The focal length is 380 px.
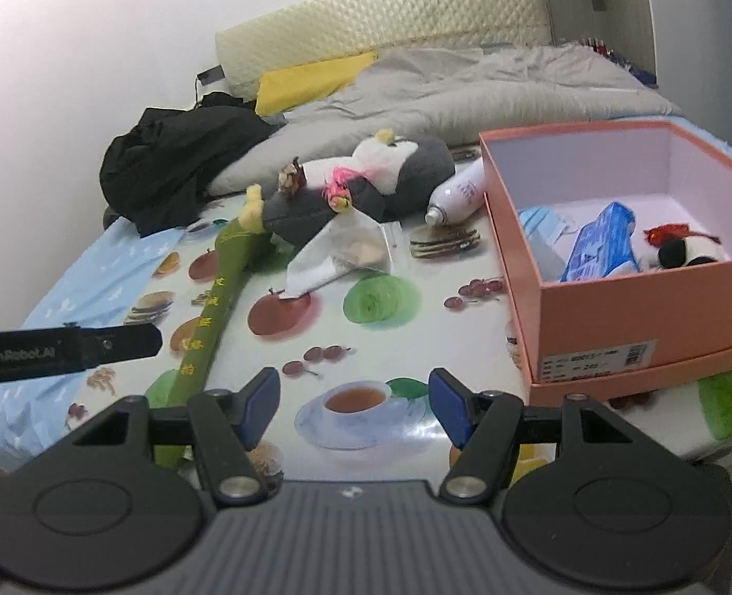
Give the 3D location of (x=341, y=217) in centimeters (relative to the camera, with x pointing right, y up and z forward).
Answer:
(-3.2, 10.6, 50.3)

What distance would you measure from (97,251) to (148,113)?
1.961 ft

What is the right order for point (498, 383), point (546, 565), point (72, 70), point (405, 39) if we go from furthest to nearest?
1. point (405, 39)
2. point (72, 70)
3. point (498, 383)
4. point (546, 565)

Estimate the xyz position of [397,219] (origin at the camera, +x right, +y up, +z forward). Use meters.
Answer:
(0.048, 0.119, 0.581)

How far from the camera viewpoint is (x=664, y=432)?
0.224 m

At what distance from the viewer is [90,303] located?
63.3 cm

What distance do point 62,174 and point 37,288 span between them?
0.500 meters

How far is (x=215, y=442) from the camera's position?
7.0cm

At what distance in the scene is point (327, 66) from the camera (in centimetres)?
172.9

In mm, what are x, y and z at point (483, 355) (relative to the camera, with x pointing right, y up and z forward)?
(107, -53, 340)

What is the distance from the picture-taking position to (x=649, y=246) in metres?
0.381

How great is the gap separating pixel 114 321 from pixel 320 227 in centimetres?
39.0

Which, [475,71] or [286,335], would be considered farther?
[475,71]

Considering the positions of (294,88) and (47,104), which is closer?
(47,104)

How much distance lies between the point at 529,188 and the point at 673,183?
0.242m

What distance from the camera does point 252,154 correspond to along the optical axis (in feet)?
2.841

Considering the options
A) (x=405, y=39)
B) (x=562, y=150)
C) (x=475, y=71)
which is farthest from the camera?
(x=405, y=39)

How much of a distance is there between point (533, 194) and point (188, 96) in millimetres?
2244

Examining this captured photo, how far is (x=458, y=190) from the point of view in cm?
50.7

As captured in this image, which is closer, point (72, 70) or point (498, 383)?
point (498, 383)

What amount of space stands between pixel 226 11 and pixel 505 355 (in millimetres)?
2323

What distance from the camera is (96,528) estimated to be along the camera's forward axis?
3.9cm

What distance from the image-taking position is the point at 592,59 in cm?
102.2
